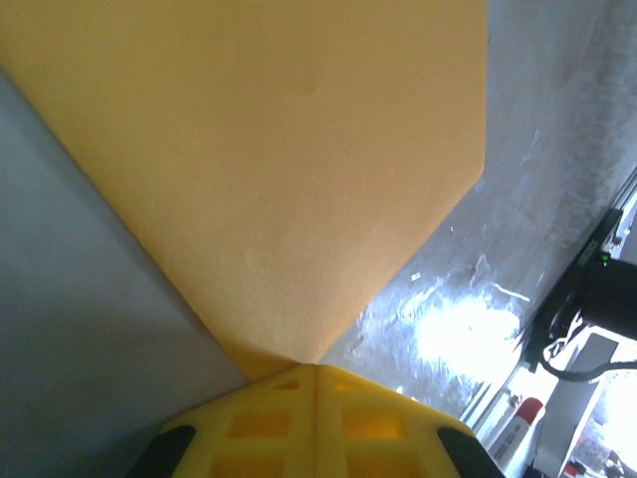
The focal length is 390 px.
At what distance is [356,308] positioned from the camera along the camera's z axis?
0.10 metres

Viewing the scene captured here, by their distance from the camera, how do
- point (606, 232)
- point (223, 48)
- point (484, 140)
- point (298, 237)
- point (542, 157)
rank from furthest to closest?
1. point (606, 232)
2. point (542, 157)
3. point (484, 140)
4. point (298, 237)
5. point (223, 48)

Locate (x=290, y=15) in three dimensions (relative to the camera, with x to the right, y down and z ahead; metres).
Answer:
(-0.003, -0.034, 0.058)

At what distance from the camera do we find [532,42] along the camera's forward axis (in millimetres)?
123

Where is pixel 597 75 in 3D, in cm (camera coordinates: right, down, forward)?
(14.0, -8.2, 18.9)

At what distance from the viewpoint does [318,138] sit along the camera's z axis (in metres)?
0.07

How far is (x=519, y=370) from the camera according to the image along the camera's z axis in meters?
0.30

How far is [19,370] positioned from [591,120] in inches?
10.39

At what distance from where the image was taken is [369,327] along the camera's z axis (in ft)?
0.35

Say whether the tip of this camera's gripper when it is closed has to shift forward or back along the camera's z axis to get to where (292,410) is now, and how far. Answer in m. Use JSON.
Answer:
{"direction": "back", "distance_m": 0.023}

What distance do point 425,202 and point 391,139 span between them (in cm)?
2.7

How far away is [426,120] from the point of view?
0.09 meters

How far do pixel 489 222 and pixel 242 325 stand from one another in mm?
113

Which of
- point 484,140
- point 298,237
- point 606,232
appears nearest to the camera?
point 298,237

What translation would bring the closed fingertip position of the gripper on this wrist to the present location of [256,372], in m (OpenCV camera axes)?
(-0.012, -0.008, -0.014)

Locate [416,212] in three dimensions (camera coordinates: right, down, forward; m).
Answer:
(0.028, -0.008, 0.106)

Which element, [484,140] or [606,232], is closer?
[484,140]

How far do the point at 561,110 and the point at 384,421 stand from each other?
0.530ft

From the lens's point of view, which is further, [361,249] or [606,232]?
[606,232]

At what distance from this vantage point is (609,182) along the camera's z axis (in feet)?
1.06

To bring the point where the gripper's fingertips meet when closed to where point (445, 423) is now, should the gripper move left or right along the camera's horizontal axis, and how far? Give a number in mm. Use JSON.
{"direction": "right", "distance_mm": 22}

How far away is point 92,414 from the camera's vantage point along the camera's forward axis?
57 millimetres

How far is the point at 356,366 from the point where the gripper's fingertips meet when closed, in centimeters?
2.1

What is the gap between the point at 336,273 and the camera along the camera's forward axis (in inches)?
3.49

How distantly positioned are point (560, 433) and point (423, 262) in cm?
68.3
